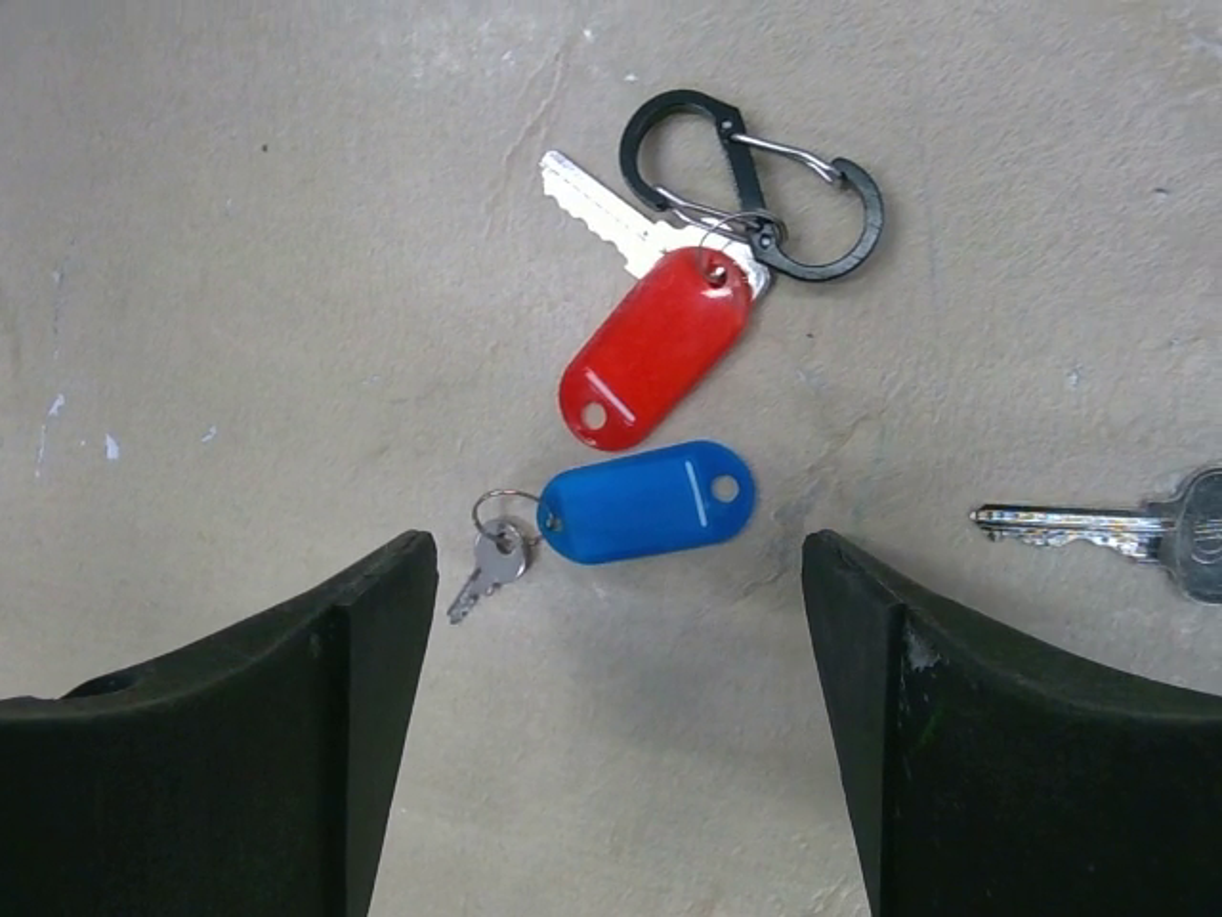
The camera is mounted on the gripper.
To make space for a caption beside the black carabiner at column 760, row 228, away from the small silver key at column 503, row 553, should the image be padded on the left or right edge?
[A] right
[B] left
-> [A] right
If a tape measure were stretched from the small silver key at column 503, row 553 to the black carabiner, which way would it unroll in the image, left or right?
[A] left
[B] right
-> [B] right
